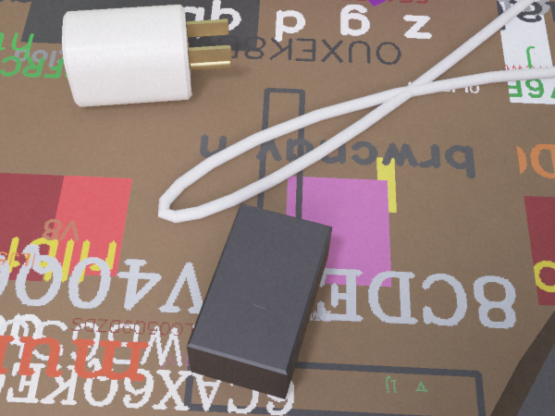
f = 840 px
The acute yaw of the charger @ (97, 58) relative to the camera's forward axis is 82°.
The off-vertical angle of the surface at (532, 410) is 90°.
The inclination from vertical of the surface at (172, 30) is 80°.
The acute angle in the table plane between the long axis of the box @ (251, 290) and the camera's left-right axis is 74°.
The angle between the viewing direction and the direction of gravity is 33°.
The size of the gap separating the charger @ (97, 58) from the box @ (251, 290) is 5.7cm.
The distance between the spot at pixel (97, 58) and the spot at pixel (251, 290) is 9.9cm.
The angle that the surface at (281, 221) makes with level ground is 0°.
